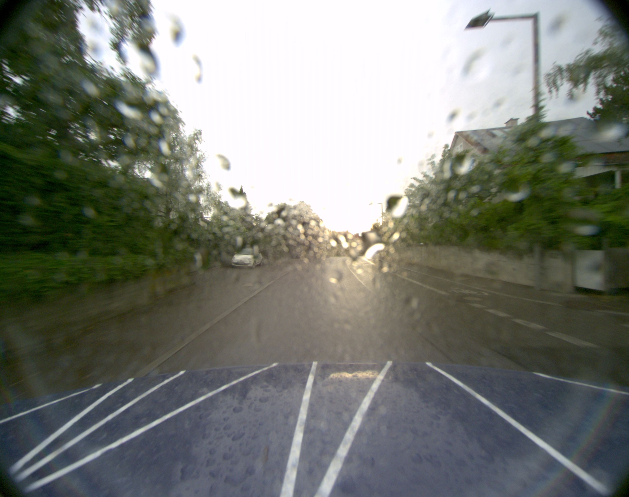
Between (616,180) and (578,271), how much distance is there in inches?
477

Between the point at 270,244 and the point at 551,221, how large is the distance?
17.4 m

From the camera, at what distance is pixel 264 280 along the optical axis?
1118 centimetres

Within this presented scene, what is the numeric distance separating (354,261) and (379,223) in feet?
51.9

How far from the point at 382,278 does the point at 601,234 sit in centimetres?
707

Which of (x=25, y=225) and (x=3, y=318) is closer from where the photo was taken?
(x=3, y=318)

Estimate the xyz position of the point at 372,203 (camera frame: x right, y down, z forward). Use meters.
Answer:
(8.76, -7.24, 34.03)

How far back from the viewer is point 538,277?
6.62 m

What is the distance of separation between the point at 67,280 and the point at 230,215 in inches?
626

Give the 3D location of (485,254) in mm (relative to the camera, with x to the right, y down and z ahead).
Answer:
(7012, 143, 9099)

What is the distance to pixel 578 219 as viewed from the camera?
19.3ft

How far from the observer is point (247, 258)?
624 inches

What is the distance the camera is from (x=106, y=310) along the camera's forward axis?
16.0 feet

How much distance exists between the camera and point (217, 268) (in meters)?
14.5

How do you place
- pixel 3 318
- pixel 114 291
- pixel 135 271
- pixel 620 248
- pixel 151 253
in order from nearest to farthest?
pixel 3 318 < pixel 114 291 < pixel 135 271 < pixel 151 253 < pixel 620 248

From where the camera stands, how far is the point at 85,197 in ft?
16.3

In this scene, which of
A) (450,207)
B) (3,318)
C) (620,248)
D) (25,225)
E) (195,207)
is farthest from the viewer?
(195,207)

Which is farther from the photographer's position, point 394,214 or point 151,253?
point 394,214

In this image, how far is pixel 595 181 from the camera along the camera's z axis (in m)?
12.4

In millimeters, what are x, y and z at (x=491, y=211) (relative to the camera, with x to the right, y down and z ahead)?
(7714, -1734, 9685)

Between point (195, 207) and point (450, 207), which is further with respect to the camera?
point (195, 207)

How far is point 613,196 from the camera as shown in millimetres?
7711

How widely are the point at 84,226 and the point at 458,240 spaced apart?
1333cm
